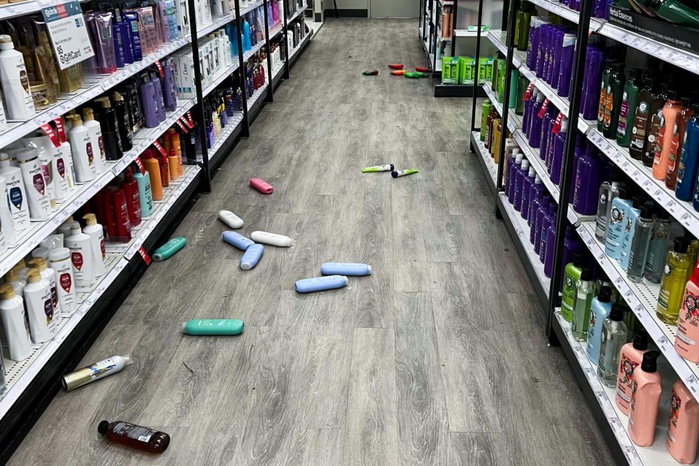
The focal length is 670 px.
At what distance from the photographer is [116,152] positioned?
3.29 m

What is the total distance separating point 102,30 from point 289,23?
6825 mm

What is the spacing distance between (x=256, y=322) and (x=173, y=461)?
3.11 ft

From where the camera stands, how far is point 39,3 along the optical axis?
247cm

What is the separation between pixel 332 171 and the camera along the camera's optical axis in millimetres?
5234

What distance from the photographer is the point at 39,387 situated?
2.46 m

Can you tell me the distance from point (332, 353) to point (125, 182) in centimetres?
149

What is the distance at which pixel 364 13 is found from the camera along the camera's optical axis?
49.9 ft

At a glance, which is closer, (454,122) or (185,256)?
(185,256)

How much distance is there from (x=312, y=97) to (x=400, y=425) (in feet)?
19.1

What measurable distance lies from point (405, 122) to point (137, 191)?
362 cm

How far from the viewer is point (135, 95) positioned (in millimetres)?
3643

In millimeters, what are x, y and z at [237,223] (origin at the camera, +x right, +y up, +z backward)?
(-701, 58, -4184)

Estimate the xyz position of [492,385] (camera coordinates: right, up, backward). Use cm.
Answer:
(57, -61, -267)

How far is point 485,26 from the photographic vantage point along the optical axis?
672 centimetres

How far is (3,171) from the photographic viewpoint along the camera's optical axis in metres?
2.38

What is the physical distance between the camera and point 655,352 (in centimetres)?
199

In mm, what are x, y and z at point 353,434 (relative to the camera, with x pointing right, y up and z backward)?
(15, -726, -2398)

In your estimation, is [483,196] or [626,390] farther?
[483,196]

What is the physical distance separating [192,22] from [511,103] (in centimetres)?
216

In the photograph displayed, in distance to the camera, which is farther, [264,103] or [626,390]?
[264,103]

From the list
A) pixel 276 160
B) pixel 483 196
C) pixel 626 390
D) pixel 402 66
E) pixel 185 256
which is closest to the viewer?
pixel 626 390

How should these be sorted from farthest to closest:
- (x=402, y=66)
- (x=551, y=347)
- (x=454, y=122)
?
(x=402, y=66) → (x=454, y=122) → (x=551, y=347)
